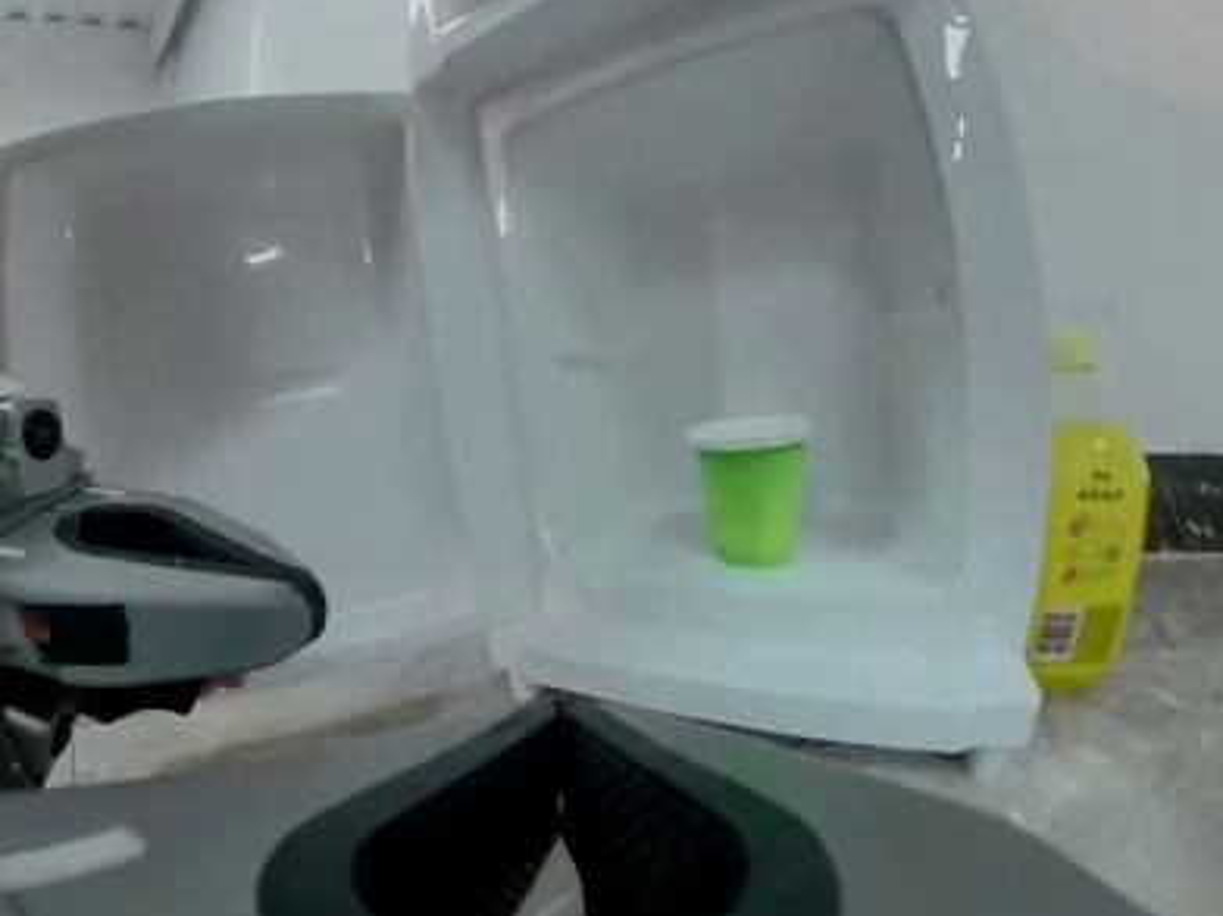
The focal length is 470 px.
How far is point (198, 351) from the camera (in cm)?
22.8
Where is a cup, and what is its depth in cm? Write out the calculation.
Position in the image: (749, 492)
Edges: (705, 492), (805, 492)
Size in pixels = 805 - 705 = 100 px
Real size: about 5.6 cm
Distance = focal length * real size / size in pixels = 470 * 5.6 / 100 = 26.3 cm
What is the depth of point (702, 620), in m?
0.248
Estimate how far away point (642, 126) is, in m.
0.256
